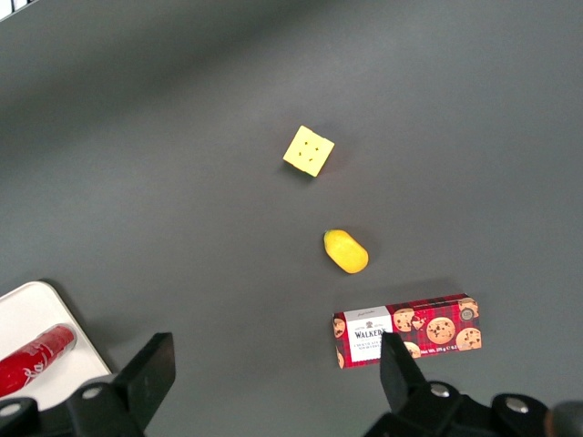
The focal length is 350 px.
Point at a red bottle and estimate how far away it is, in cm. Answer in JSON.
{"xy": [31, 360], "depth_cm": 52.6}
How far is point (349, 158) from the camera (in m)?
0.58
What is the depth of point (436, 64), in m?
0.57
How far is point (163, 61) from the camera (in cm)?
55.8
